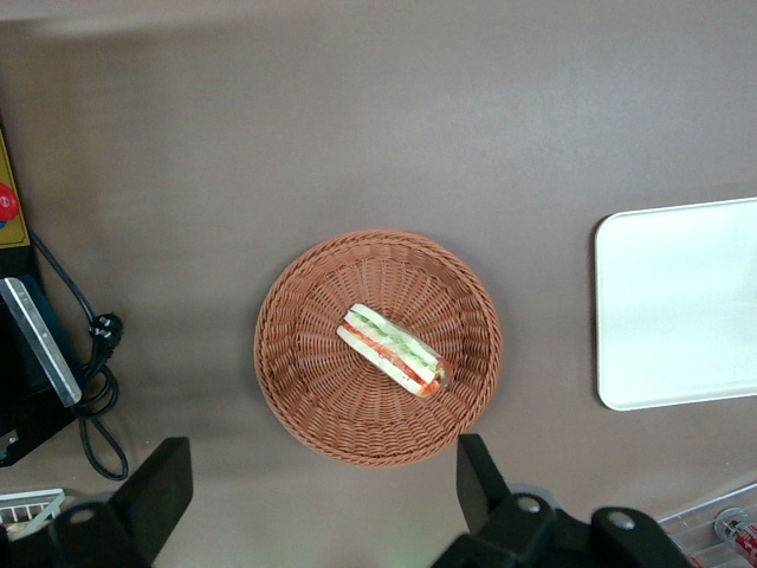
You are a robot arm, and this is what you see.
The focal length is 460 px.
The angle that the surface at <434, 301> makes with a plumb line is 88°.
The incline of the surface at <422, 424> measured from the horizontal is 46°.
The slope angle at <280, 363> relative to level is 59°.
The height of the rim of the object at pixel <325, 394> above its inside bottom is 4.2 cm.
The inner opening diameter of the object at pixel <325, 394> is 27.4 cm.
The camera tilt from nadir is 10°.
